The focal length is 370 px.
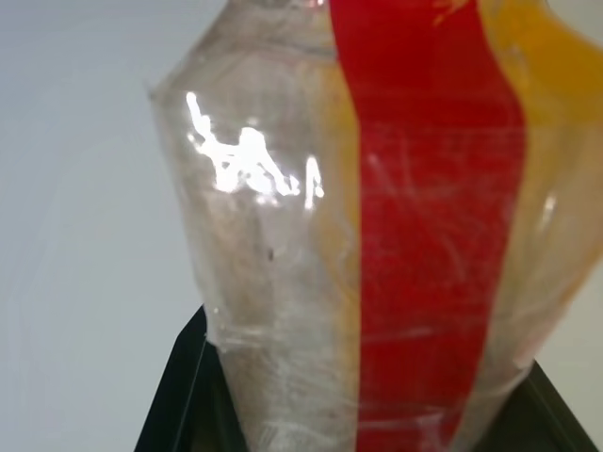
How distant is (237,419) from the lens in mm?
69

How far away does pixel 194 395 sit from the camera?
0.061 m

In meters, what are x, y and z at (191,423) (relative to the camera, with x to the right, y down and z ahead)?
(-0.018, 0.032, 0.059)

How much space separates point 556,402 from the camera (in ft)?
0.213

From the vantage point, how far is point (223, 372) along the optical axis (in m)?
0.069

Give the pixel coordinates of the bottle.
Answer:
(377, 236)

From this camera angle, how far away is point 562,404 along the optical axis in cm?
6.5

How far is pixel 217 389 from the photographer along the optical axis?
0.066 metres

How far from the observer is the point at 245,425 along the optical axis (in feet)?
0.228

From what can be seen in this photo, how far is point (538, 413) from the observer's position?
6.5 cm
